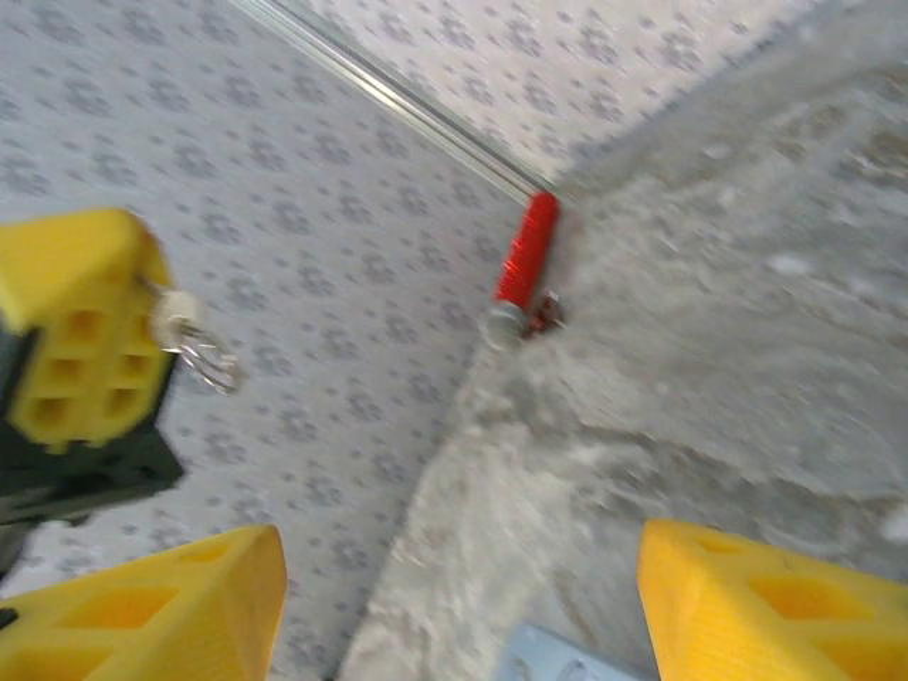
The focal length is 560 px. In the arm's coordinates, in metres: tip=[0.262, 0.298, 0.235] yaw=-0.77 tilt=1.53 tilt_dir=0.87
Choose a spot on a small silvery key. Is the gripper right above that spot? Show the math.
Small silvery key: at (182, 324)
Spot straight below the gripper: below the image
Gap right in the image ≈ -0.036 m
Gap up in the image ≈ 0.069 m
Image right, in the arm's axes = (cos(yaw), sin(yaw)) = (cos(-0.77), sin(-0.77)) = (0.718, -0.696)
Image up, in the arm's axes = (-sin(yaw), cos(yaw)) = (0.696, 0.718)
Move = gap right × image right + gap up × image up = -0.036 × (0.718, -0.696) + 0.069 × (0.696, 0.718) = (0.022, 0.075) m
Target = tip + move = (0.262, 0.298) + (0.022, 0.075) = (0.284, 0.373) m
Length of the move = √(0.022² + 0.075²) = 0.078 m
Lined up (within 0.02 m)? 0.078 ≥ 0.02, so no
